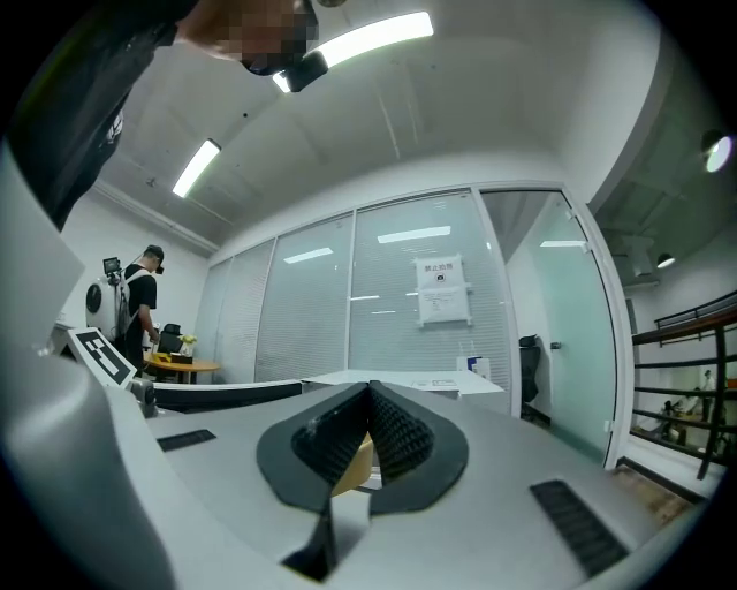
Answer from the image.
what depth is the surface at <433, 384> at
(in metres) 0.336 m
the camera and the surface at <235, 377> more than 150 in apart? No
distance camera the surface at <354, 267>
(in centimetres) 140.0 cm
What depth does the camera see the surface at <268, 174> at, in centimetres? 215.2 cm
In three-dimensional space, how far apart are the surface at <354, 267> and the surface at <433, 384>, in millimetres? 1171 mm
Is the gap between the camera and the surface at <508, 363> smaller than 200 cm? Yes
